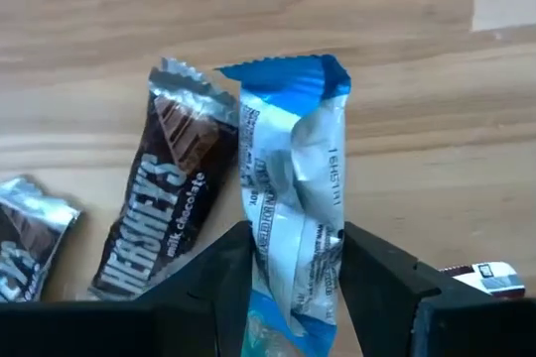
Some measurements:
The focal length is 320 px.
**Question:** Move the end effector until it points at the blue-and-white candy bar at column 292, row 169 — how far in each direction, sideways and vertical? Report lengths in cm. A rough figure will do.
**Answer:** 0 cm left, then 3 cm up

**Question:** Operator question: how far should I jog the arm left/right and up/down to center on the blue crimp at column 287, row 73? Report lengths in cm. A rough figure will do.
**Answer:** 1 cm left, then 5 cm up

